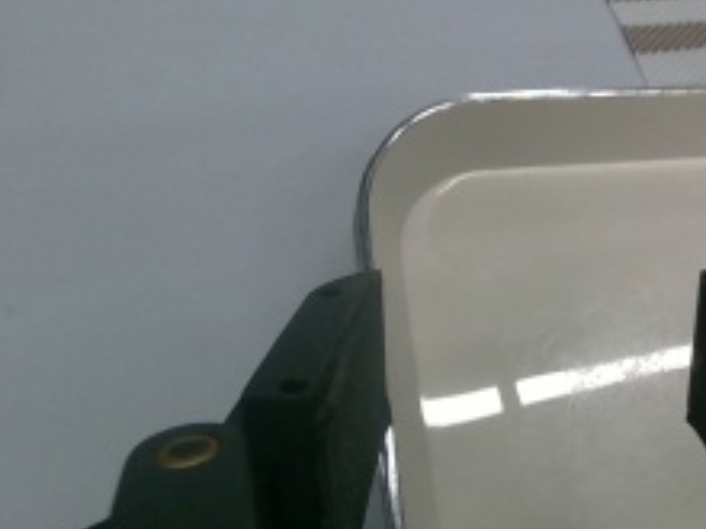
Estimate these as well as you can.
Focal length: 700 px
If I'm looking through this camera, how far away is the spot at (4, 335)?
15.8 cm

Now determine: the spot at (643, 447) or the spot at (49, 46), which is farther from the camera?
The spot at (49, 46)

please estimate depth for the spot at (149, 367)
15.4 cm

